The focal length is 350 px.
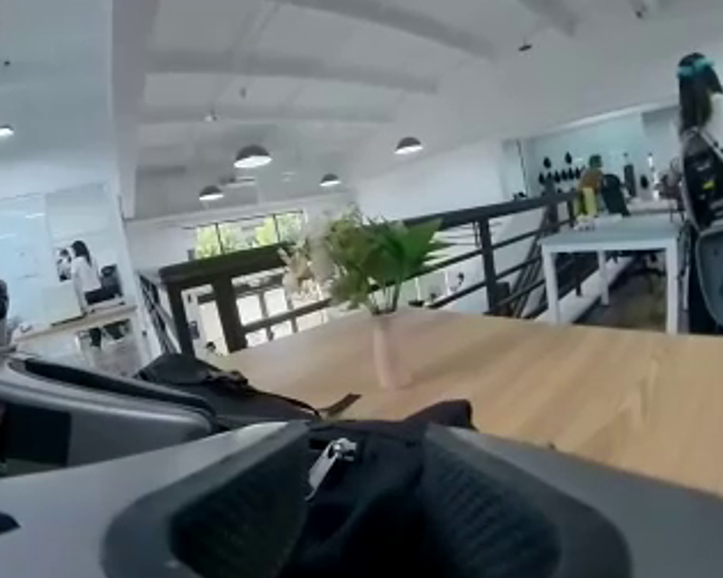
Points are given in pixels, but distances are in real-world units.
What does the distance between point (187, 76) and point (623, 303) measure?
538.5 cm

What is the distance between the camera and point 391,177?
6031mm

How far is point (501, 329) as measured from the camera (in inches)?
28.56

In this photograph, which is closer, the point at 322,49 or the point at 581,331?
the point at 581,331

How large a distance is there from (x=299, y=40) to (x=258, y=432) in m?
4.96

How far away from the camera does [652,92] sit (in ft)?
11.86

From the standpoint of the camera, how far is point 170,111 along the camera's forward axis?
3969mm

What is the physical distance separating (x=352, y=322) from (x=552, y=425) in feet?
2.23

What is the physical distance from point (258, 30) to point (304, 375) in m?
4.38

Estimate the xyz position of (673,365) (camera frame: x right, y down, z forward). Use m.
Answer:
(0.459, 0.122, 0.409)

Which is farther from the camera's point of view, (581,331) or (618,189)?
(618,189)

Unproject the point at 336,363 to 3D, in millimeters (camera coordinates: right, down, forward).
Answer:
(-53, 157, 720)

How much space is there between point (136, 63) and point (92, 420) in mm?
2152

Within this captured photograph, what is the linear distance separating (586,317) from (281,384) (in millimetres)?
2627

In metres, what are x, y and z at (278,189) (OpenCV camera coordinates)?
(-1.439, -1.727, 5.770)

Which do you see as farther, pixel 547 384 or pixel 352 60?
pixel 352 60

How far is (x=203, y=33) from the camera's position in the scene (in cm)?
317.0

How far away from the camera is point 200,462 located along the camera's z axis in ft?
0.25

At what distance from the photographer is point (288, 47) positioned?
3889mm

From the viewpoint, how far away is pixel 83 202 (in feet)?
13.03

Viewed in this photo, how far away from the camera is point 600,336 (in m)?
0.57

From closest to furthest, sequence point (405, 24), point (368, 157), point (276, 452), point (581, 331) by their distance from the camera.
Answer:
point (276, 452)
point (581, 331)
point (405, 24)
point (368, 157)

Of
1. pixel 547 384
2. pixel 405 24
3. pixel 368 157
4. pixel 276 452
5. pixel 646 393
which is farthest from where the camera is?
pixel 368 157
